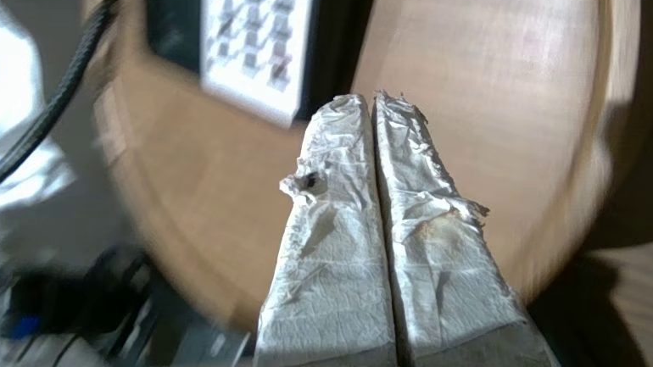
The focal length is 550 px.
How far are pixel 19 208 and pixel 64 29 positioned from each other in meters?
0.256

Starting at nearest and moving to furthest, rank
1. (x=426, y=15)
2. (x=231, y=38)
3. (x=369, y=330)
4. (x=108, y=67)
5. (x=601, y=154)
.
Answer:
(x=369, y=330) → (x=601, y=154) → (x=426, y=15) → (x=231, y=38) → (x=108, y=67)

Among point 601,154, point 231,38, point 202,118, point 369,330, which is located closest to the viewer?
point 369,330

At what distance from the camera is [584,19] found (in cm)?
22.9

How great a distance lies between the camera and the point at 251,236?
389 mm

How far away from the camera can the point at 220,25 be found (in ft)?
1.032

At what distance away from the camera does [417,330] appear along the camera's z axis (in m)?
0.074

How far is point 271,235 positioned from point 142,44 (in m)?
0.161

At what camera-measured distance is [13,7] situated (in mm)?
629

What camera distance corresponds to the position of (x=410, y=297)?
0.078m

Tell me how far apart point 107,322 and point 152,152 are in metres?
0.346

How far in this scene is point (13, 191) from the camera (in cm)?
73.1

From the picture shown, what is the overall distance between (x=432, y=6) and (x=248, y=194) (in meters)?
0.183

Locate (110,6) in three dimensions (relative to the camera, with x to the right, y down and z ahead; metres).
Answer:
(-0.171, -0.140, 0.419)

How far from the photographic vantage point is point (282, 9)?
27.9cm

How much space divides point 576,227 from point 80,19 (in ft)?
2.232

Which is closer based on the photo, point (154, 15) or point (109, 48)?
point (154, 15)

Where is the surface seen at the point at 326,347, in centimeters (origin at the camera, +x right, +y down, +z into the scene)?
(0.0, 2.1, 7.2)

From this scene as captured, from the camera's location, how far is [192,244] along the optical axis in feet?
1.416

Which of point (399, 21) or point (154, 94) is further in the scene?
point (154, 94)

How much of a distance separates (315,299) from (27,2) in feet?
2.347

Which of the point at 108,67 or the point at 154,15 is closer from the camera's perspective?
the point at 154,15

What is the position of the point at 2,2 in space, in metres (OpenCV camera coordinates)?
(-0.379, -0.212, 0.614)
